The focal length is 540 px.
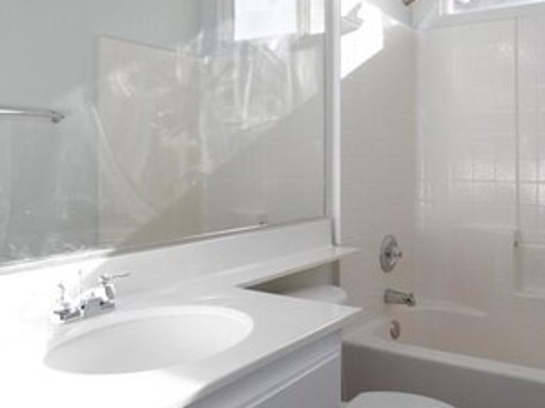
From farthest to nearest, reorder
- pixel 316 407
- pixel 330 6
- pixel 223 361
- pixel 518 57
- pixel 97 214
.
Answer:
pixel 518 57, pixel 330 6, pixel 97 214, pixel 316 407, pixel 223 361

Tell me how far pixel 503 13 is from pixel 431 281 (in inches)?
55.9

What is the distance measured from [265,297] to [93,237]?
434 mm

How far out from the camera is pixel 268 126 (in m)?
1.91

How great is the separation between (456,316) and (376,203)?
28.3 inches

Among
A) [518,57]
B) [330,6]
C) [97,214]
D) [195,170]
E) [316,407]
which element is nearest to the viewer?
[316,407]

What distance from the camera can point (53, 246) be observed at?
128cm

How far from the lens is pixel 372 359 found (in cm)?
211

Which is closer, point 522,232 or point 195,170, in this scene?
point 195,170

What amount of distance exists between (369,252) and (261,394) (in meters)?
1.49

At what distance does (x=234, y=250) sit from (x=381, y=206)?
102 cm

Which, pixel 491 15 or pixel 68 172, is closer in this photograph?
pixel 68 172

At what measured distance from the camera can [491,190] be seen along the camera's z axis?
255cm

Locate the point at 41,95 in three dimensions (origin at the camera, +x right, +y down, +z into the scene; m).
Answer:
(-0.50, -0.24, 1.24)

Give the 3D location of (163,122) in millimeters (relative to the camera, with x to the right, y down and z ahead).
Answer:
(-294, -229, 1526)

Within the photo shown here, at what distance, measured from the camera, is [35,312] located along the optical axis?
120 cm

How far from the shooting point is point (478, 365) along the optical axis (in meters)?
1.91

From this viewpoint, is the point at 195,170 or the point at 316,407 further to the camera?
the point at 195,170

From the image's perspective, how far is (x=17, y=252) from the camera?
3.99 ft

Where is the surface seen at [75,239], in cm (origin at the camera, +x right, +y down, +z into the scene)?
(-45, 8, 133)

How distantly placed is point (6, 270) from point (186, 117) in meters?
0.64

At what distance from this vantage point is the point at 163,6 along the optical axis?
150cm

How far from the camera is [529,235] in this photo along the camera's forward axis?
2474 mm
